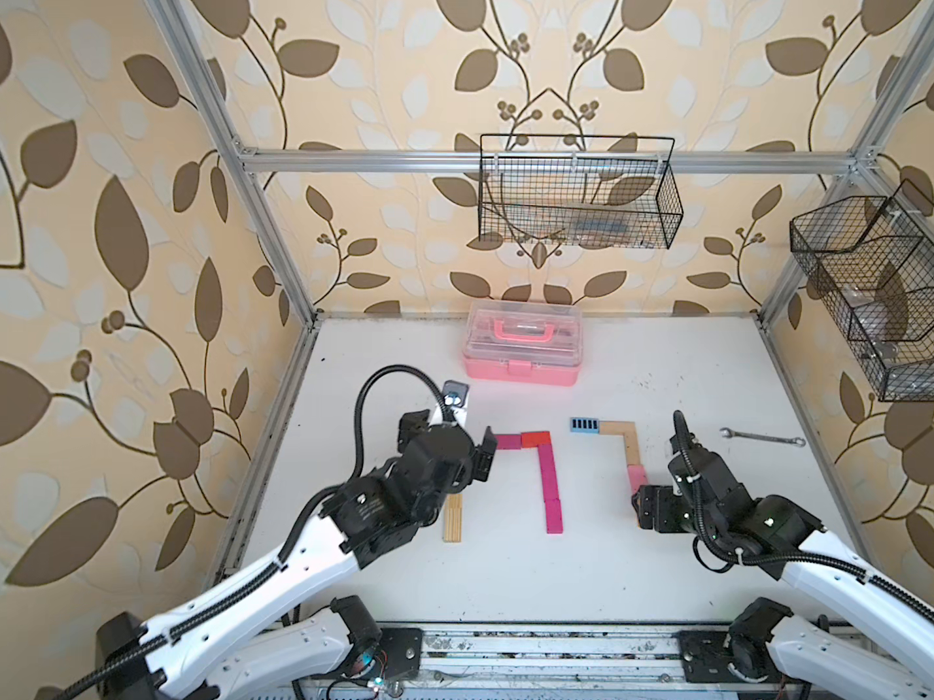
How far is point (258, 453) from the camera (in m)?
1.045
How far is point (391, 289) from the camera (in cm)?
120.2
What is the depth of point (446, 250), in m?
1.114
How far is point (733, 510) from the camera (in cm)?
59.4
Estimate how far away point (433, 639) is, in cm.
77.4
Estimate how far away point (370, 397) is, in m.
0.624
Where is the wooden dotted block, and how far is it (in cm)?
(633, 453), 98.0 cm
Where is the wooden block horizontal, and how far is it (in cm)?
(626, 428), 102.0 cm
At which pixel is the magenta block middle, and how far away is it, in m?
(547, 463), 0.970 m
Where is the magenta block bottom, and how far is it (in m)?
(554, 520), 0.889 m
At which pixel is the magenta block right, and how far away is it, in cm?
(549, 486), 92.9 cm
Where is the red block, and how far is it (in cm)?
(532, 440), 99.3 cm
